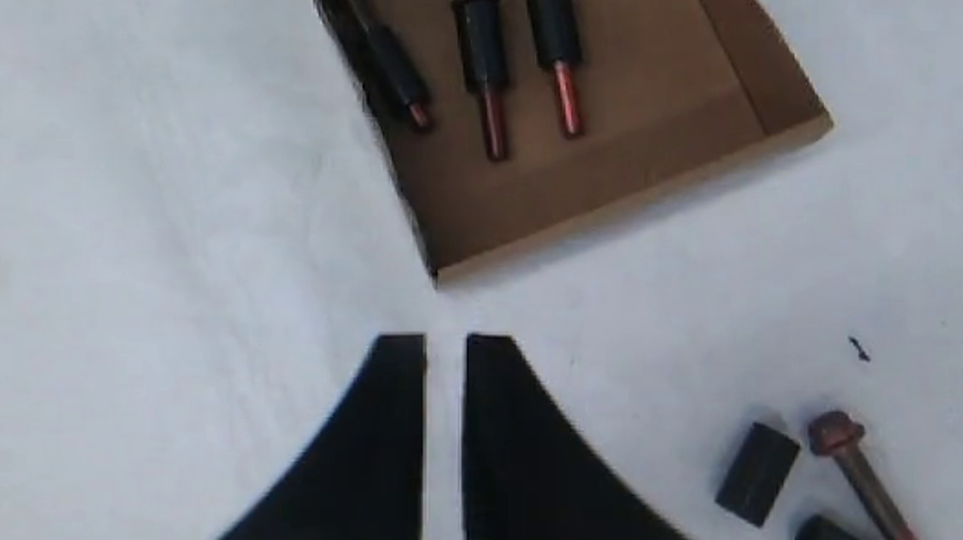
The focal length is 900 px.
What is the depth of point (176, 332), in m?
0.344
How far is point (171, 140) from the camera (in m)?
0.358
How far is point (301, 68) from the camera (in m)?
0.366
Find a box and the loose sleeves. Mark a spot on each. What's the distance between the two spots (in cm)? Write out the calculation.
Box: pixel (621, 209), depth ≈ 31.7 cm
Loose sleeves: pixel (757, 473), depth ≈ 31.3 cm
Gap in the image plane ≈ 10.1 cm
Depth gap = 31.7 - 31.3 = 0.4 cm
Straight-line distance = sqrt(gap in the image plane^2 + depth gap^2) = sqrt(10.1^2 + 0.4^2) = 10.1 cm
